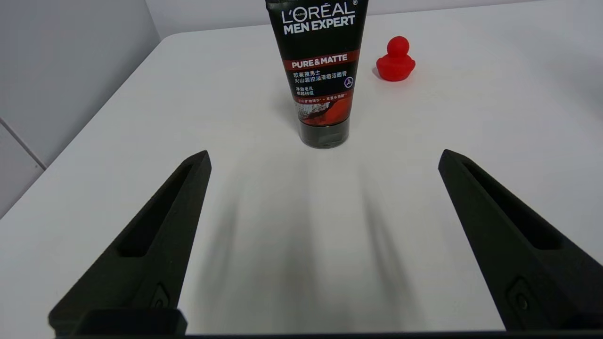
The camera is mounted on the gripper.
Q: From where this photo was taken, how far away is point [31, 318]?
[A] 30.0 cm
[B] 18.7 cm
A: [B]
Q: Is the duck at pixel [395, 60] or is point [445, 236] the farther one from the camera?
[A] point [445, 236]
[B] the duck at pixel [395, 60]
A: [B]
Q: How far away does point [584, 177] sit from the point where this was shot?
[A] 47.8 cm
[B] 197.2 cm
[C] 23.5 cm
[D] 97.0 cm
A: [C]
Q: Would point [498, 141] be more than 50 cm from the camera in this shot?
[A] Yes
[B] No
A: [B]
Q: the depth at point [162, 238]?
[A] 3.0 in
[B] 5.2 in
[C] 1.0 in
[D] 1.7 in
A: [A]
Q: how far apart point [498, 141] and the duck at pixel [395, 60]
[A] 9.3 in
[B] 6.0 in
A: [B]
